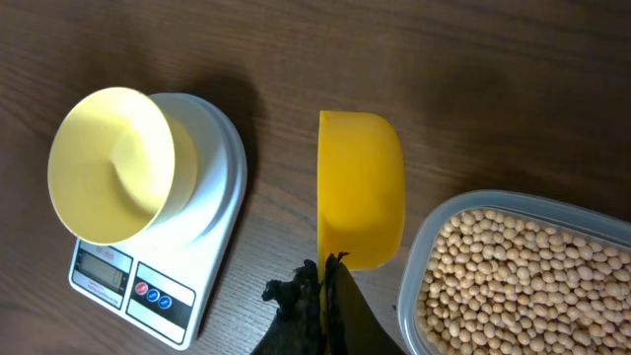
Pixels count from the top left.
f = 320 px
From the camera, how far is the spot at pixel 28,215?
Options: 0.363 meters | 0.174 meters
0.363 meters
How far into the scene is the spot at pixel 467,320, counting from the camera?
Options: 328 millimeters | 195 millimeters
195 millimeters
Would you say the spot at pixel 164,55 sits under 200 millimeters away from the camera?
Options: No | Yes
No
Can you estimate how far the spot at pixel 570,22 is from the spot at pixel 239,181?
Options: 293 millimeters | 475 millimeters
293 millimeters
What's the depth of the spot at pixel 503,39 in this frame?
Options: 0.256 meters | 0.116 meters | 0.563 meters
0.256 meters
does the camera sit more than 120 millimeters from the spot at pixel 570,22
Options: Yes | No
Yes
